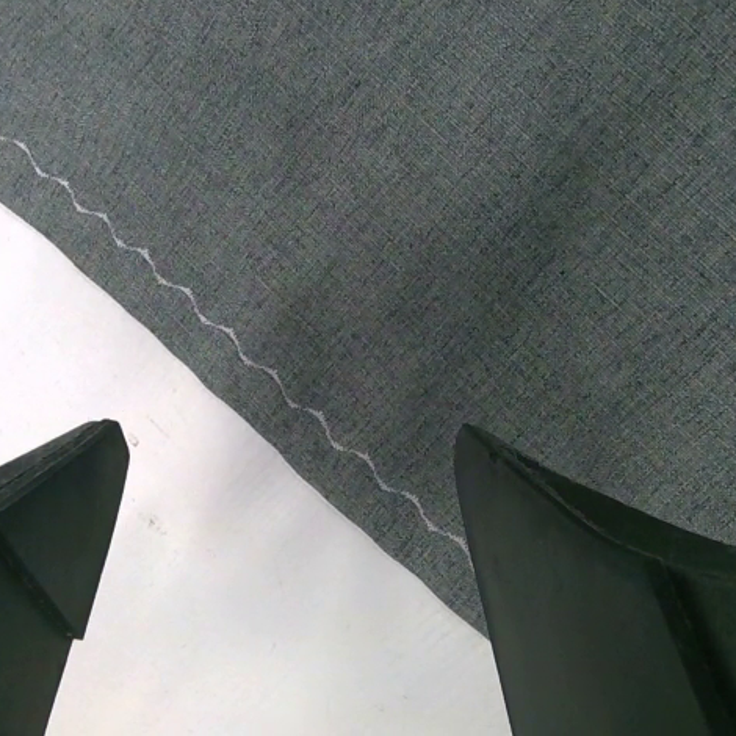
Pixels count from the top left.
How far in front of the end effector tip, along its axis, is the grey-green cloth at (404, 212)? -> 0.089 meters
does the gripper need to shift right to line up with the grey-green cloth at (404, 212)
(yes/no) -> yes
